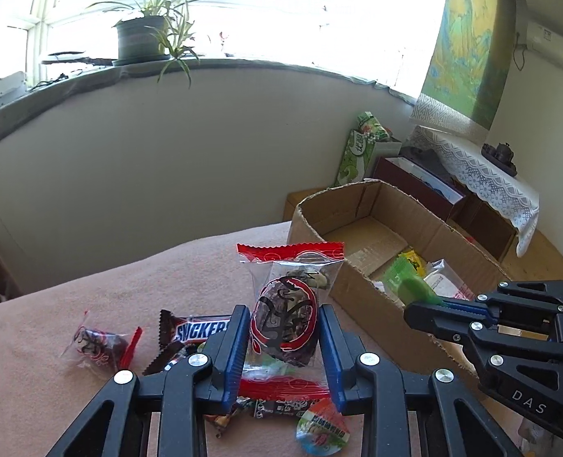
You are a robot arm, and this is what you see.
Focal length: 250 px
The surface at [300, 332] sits 0.099 meters from the camera.
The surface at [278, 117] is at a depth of 0.659 meters.
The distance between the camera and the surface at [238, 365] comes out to 0.083 meters.
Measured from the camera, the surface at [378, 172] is 0.826 meters away.
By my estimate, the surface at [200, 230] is 0.745 meters from the camera.
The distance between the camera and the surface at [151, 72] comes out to 0.411 meters.
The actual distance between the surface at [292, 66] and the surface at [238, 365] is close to 0.694 meters.
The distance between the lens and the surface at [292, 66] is 0.576 meters.
